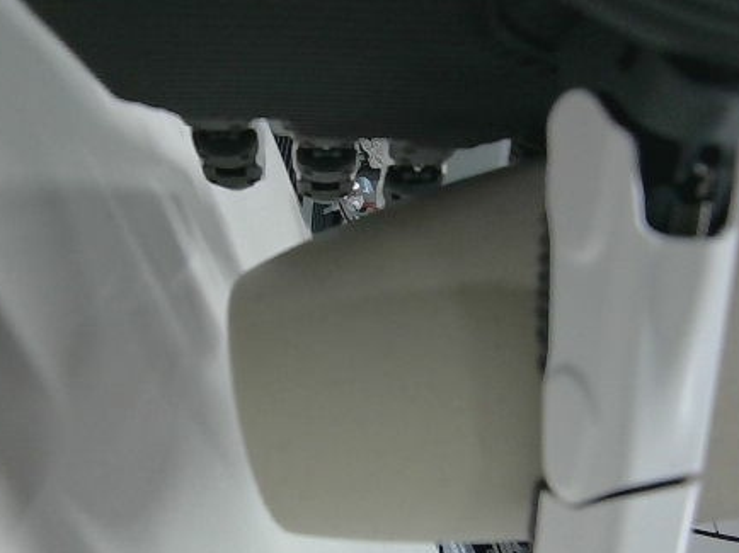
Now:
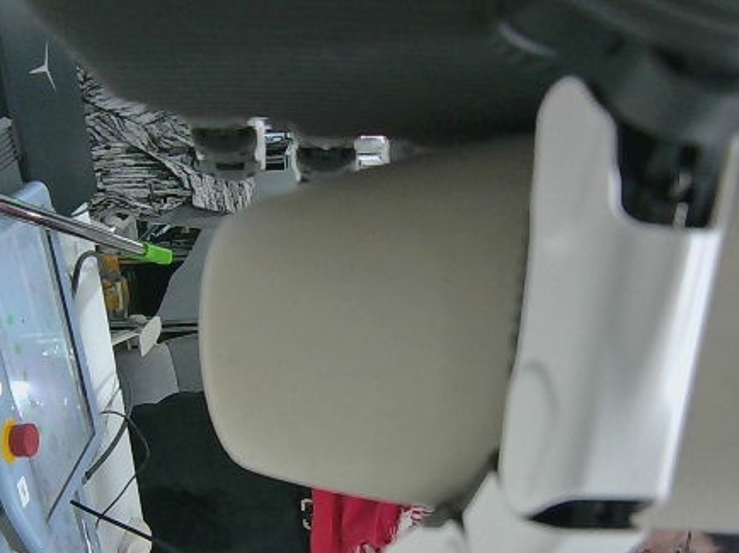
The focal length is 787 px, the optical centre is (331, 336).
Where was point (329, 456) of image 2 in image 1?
moved
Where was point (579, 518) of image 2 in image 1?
on the gripper
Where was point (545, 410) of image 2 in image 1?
moved
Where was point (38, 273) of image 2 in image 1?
hidden
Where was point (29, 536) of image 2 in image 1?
hidden
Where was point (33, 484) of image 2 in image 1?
hidden
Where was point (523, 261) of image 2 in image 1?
moved
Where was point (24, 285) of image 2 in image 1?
hidden
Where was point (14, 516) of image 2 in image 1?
hidden
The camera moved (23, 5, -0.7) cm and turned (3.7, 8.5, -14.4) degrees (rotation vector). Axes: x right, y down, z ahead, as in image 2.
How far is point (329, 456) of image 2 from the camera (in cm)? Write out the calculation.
In image 1: it moved, so can't triangulate
Depth by eye ≈ 11.6 cm
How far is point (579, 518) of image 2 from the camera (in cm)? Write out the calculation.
In image 1: it moves with the camera, so can't triangulate
Depth by eye ≈ 9.0 cm
